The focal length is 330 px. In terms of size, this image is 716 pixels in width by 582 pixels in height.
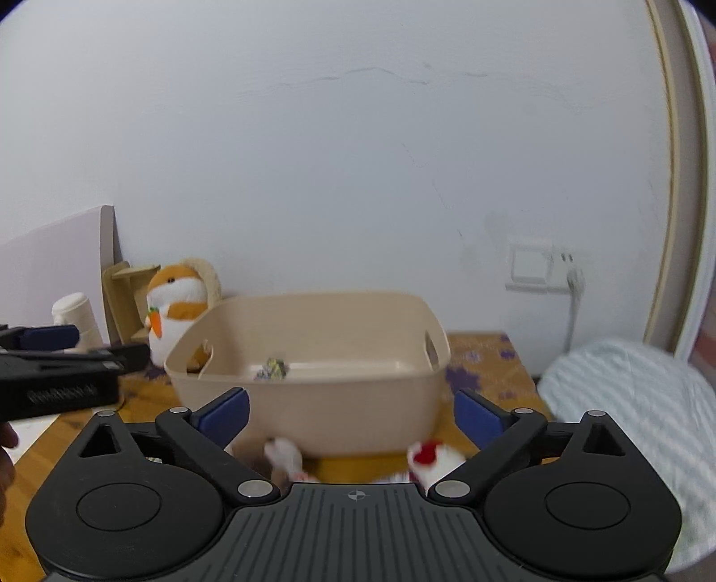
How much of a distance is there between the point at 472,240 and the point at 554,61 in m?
0.378

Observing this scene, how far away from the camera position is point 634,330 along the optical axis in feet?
1.814

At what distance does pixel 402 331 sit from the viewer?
476 millimetres

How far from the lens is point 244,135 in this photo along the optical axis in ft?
1.634

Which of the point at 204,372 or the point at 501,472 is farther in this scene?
the point at 204,372

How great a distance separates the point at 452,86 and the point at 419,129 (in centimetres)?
9.7

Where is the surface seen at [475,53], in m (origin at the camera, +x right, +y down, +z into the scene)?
(0.197, -0.428, 0.397)

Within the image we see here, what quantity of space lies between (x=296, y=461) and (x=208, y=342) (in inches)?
9.01

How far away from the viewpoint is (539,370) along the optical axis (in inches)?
24.36

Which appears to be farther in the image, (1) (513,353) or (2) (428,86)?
(1) (513,353)

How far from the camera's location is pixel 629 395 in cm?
34.1

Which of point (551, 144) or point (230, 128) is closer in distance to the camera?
point (551, 144)

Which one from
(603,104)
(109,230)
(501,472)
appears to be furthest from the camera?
(109,230)

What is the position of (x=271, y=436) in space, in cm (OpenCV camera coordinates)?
(-8.5, 12.4, 31.9)

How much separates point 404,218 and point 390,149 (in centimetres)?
11.8

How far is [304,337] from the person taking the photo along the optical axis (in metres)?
0.492

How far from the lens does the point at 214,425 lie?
9.6cm

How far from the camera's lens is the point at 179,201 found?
556 mm

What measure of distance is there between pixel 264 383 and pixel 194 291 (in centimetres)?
27.0

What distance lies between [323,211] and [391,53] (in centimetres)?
29.9

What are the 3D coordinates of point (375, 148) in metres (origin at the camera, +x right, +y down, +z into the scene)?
(0.033, -0.266, 0.491)

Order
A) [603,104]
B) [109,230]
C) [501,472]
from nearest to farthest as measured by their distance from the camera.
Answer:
[501,472] → [603,104] → [109,230]

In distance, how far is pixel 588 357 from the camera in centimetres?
46.2
